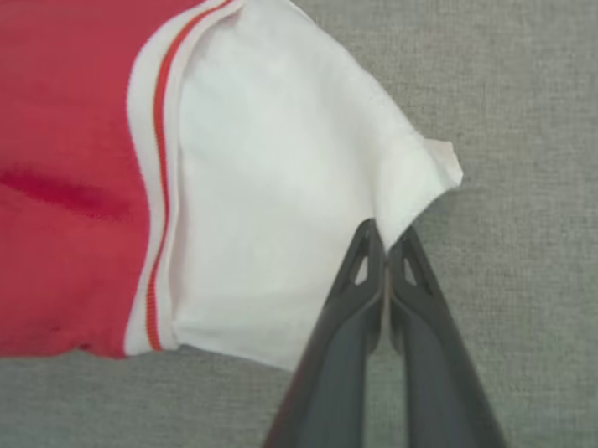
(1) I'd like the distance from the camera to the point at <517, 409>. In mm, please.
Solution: 122 millimeters
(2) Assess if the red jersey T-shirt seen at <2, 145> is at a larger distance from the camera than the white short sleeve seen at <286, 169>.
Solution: yes
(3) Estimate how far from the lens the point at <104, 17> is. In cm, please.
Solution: 18.4 centimeters
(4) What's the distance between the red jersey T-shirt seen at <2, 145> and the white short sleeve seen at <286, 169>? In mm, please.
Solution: 115 millimeters
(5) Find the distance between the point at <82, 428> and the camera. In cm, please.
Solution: 16.0 centimeters
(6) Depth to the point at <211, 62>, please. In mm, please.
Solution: 160 millimeters
